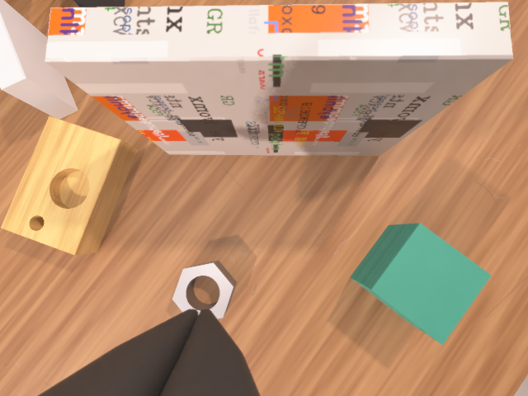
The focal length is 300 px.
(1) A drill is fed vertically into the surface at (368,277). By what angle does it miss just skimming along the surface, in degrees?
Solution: 0°
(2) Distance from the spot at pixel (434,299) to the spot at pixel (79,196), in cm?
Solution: 21.1cm
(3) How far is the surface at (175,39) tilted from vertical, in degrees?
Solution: 90°
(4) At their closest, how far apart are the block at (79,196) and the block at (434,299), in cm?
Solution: 16.2cm
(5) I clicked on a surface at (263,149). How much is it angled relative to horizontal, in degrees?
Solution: 90°
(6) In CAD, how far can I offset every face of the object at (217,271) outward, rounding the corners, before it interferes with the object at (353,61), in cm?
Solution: 7.0cm
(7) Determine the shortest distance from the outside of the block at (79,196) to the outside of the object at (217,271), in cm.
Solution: 6.3cm
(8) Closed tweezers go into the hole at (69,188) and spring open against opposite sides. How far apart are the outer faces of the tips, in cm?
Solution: 2.5cm
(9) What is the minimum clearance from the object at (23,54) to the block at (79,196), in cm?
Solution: 1.0cm
